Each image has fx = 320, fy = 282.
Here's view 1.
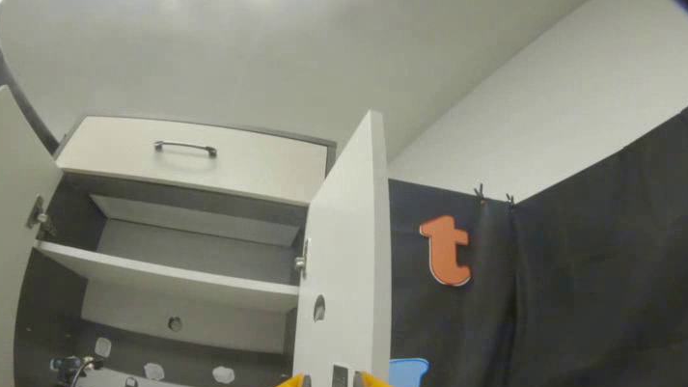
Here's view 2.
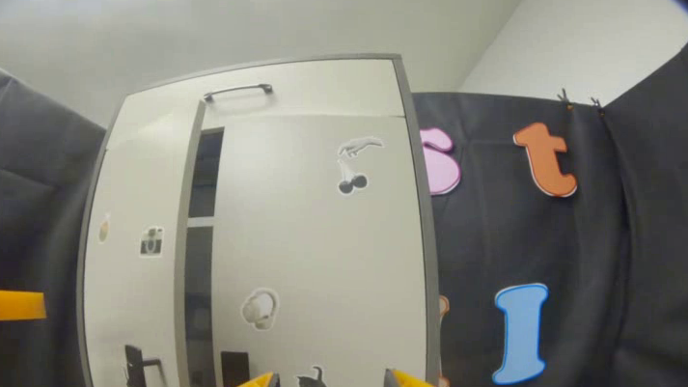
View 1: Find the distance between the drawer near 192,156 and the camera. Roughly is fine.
47 cm
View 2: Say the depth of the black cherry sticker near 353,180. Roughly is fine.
39 cm
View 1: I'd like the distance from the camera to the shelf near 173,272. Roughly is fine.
38 cm
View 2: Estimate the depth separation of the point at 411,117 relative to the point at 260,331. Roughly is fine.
11 cm
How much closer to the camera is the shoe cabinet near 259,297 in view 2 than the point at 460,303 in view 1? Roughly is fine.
48 cm
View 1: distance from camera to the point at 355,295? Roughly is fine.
21 cm
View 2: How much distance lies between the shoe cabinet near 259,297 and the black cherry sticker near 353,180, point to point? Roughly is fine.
20 cm
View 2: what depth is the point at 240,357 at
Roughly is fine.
30 cm
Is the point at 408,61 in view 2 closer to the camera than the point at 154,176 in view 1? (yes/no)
no
